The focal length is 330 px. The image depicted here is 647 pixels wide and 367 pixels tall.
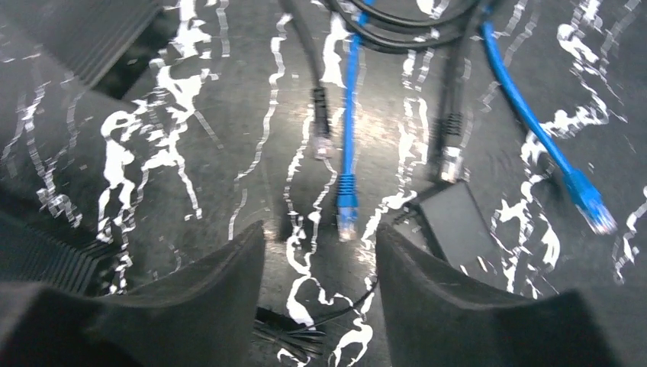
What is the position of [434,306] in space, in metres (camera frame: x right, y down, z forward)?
(0.027, 0.029, 0.080)

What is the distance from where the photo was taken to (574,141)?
0.227 meters

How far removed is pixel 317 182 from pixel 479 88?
0.419 feet

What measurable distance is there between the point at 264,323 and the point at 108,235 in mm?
125

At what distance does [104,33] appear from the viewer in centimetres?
19.4

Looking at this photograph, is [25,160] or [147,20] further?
[25,160]

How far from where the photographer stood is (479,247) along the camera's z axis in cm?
21.5

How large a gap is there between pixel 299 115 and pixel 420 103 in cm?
8.2

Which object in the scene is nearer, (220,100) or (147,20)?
(147,20)

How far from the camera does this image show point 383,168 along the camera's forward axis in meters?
0.228

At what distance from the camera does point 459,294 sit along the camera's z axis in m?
0.071

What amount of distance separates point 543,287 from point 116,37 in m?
0.326

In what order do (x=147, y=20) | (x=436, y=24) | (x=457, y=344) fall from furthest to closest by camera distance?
(x=436, y=24), (x=147, y=20), (x=457, y=344)

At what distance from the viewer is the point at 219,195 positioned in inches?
8.99

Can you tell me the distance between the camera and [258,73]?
22.2 centimetres

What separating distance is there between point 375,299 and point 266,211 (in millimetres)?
99

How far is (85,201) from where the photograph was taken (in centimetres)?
22.8

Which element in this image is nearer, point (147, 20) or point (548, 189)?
point (147, 20)

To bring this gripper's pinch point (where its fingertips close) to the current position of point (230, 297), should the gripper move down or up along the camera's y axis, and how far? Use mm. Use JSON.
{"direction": "down", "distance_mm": 17}

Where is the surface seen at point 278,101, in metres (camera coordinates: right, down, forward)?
(-0.031, -0.058, 0.224)

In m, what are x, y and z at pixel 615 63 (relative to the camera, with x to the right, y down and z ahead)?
(0.199, -0.084, 0.224)

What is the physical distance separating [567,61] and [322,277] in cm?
22.5

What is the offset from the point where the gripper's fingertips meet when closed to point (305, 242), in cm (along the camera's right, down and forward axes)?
(-0.5, 2.1, 8.2)

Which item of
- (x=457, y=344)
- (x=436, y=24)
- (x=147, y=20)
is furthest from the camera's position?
(x=436, y=24)

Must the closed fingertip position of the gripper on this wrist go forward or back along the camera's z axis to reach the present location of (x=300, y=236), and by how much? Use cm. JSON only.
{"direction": "forward", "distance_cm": 8.2}

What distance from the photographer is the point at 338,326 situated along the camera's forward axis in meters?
0.237

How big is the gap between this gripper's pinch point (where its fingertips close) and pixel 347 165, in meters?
0.078
